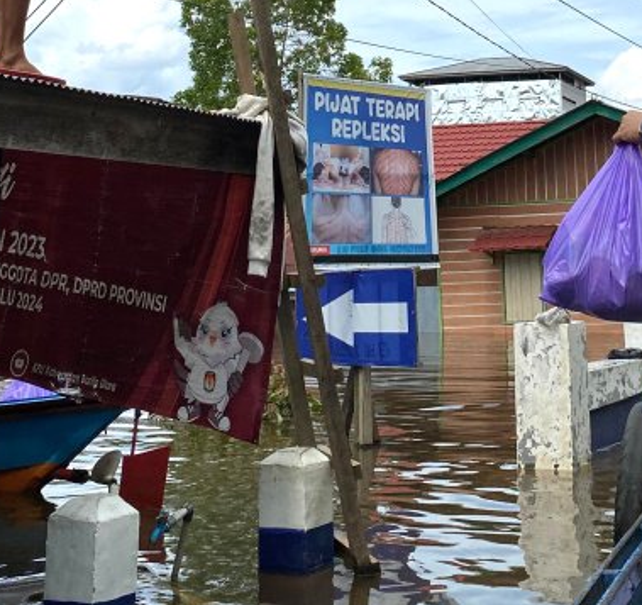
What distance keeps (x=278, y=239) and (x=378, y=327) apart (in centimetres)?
332

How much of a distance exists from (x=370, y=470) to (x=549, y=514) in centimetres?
218

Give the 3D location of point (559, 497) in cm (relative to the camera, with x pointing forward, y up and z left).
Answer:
(963, -139, -171)

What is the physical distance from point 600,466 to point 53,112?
6.66 m

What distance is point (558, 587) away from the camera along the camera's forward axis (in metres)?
7.11

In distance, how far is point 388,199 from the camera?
33.7ft

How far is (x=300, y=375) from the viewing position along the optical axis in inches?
296

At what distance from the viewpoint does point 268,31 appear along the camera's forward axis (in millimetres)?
7315

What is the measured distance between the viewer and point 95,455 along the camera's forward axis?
12413 millimetres

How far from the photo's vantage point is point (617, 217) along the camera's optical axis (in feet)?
15.1

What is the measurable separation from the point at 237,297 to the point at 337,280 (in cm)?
316

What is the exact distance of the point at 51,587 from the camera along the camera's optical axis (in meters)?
6.27

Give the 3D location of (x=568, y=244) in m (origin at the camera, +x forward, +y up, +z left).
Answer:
(4.67, 0.20, -0.87)

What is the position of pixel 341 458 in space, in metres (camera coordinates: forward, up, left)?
(7.48, -0.85, -0.12)

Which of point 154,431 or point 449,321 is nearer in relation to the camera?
point 154,431

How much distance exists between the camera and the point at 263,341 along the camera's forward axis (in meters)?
7.48

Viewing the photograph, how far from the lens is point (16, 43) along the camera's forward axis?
6034 mm

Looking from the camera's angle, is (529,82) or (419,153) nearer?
(419,153)

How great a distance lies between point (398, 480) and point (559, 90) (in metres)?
31.0

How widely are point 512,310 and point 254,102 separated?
1838cm

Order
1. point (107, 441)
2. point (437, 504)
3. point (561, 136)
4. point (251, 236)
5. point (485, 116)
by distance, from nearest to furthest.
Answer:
point (251, 236)
point (437, 504)
point (107, 441)
point (561, 136)
point (485, 116)

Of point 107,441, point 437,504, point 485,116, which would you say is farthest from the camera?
point 485,116

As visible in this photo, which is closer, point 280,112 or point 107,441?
point 280,112
